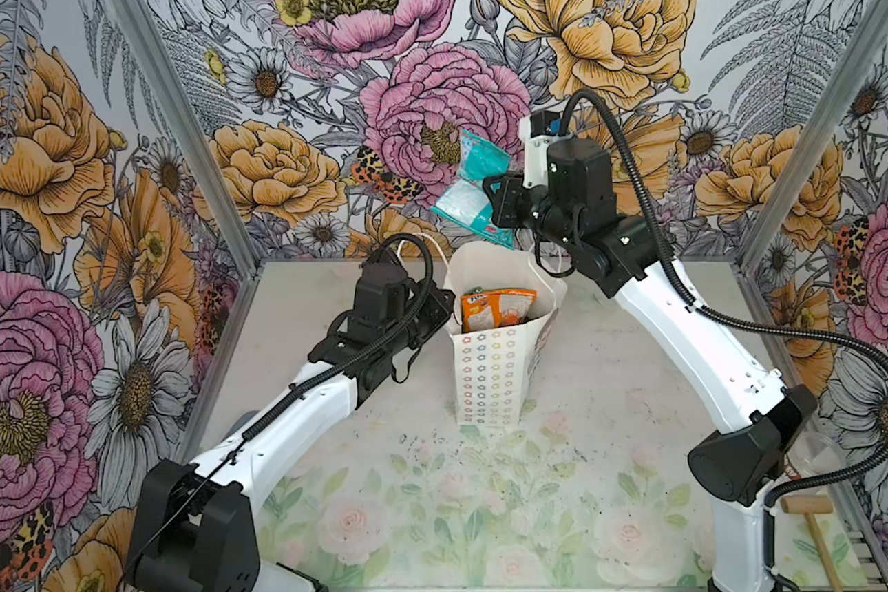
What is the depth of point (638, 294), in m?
0.537
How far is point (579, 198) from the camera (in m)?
0.565
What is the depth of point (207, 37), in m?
0.885
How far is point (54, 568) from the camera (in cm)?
69.7
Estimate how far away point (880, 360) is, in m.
0.473
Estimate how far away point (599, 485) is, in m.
0.901
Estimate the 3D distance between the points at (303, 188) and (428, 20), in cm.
44.7
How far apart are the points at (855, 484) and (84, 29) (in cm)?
144.6
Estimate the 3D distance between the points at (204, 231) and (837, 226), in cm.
124.8
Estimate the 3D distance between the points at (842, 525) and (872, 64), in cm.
77.5
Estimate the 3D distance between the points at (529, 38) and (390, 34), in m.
0.235
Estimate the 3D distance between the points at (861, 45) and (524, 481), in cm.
92.6
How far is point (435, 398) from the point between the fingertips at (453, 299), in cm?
25.1
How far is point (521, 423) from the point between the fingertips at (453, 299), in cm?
28.6
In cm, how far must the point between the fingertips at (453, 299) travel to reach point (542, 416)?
30.3
